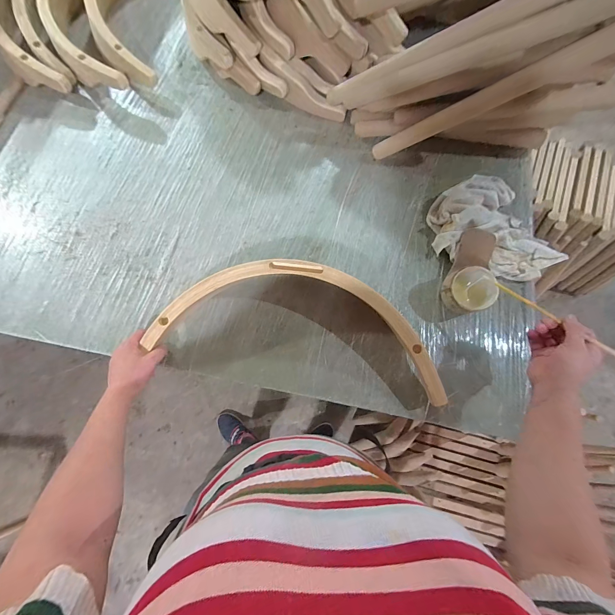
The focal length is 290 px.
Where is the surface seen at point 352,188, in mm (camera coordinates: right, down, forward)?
(97, -258, 631)

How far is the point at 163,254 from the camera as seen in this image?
593 millimetres

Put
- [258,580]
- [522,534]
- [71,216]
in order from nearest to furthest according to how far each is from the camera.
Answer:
[258,580] < [522,534] < [71,216]

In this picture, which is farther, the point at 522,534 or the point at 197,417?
the point at 197,417

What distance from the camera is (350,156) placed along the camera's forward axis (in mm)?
651

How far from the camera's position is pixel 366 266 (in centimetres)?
58.1

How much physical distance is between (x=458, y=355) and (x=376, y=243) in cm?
26.5

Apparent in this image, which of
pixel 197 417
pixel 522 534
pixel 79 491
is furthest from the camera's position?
pixel 197 417

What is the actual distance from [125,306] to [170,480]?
100.4cm

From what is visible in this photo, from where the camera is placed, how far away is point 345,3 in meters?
0.581

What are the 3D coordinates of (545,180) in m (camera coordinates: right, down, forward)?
(0.893, -0.477, 1.094)

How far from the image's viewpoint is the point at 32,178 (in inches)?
25.18

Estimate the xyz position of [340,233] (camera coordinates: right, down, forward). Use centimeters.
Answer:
(6.8, -15.4, 60.6)

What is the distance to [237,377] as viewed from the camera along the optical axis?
52.3 cm

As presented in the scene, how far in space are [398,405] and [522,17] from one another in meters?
0.643

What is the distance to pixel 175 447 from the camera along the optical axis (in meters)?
1.237

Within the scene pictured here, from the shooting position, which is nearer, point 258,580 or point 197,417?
point 258,580

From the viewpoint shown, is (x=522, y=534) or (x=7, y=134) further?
(x=7, y=134)

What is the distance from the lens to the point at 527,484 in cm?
36.3

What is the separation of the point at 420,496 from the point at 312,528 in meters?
0.712

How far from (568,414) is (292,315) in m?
0.424

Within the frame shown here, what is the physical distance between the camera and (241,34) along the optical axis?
0.628m

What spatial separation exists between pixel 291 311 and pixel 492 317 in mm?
379
